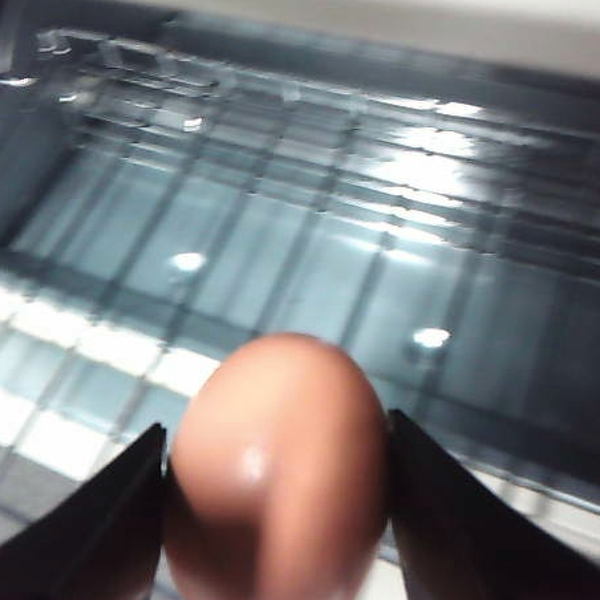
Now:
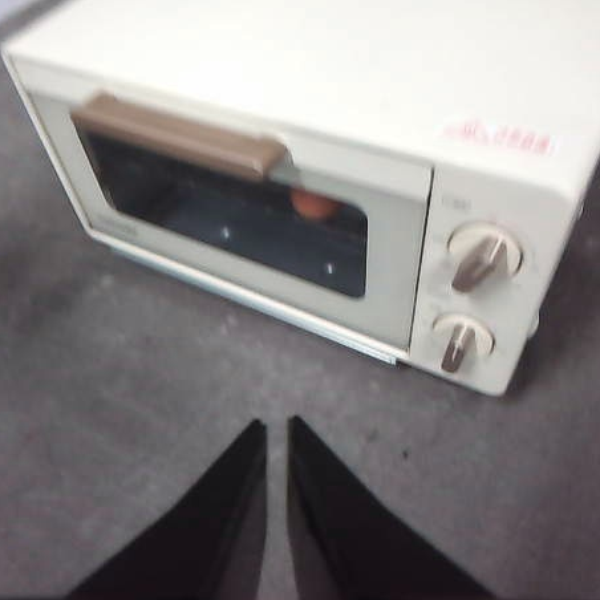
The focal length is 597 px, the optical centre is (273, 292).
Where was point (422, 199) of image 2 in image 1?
out of view
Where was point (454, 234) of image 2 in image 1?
out of view
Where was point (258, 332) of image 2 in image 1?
hidden
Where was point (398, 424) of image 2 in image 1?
out of view
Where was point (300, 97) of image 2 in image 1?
out of view
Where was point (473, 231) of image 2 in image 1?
out of view
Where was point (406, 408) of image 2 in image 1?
out of view
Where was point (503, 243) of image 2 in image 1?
out of view
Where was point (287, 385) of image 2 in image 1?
out of view
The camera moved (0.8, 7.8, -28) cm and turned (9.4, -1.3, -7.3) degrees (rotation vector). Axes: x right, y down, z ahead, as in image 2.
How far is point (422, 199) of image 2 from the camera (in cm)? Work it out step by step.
In image 1: out of view, so can't triangulate
Depth ≈ 30.3 cm
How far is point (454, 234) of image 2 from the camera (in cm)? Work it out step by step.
In image 1: out of view, so can't triangulate
Depth ≈ 30.8 cm
